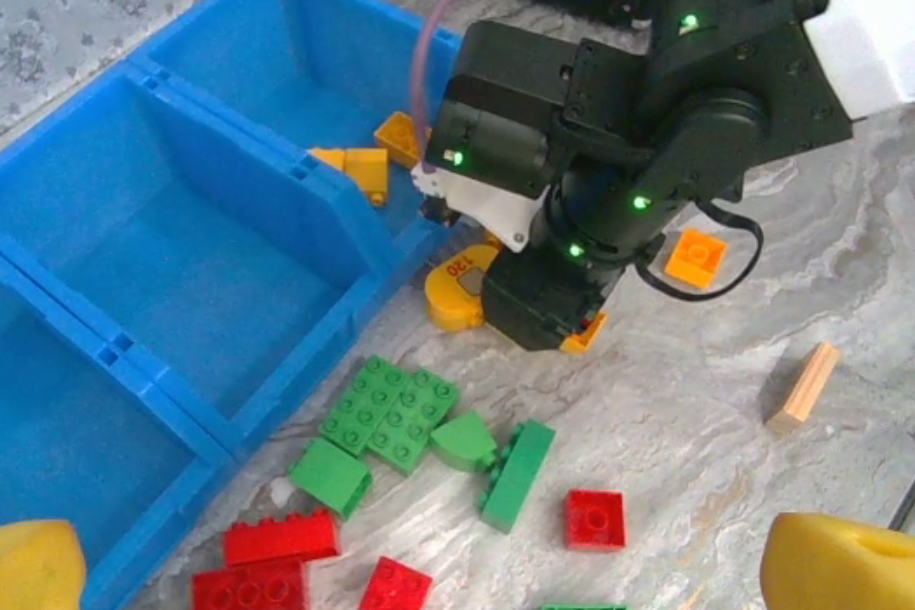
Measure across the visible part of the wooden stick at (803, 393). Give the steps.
Real size ~ 6.5 cm
Edge pixels: (778, 433), (834, 348)
Size in the image = sqrt((834 - 778)**2 + (433 - 348)**2) = 102 px
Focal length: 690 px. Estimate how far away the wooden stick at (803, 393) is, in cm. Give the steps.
Depth = focal length * real size / size in the image = 690 * 6.5 / 102 = 44.0 cm
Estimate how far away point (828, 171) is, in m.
0.545
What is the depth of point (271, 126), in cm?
58.2
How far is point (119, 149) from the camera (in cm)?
49.9
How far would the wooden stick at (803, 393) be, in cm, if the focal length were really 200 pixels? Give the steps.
Depth = focal length * real size / size in the image = 200 * 6.5 / 102 = 12.7 cm
